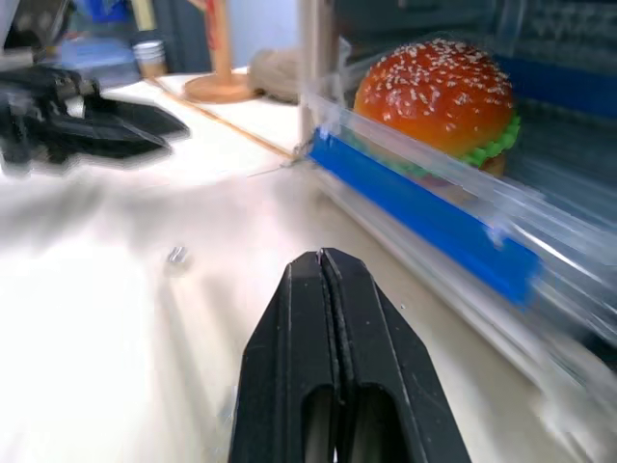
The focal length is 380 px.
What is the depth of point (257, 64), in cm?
54.9
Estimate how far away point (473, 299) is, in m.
0.17
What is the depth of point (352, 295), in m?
0.07
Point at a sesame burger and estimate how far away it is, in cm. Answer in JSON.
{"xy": [439, 96], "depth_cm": 20.9}
